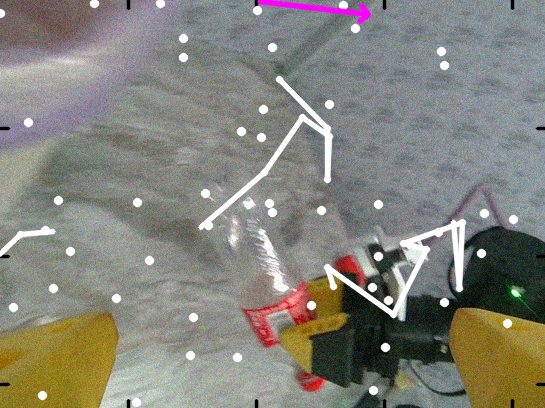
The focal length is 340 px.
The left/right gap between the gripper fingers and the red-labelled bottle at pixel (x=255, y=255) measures 20 millimeters left.
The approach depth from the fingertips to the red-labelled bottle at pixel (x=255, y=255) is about 163 millimeters.
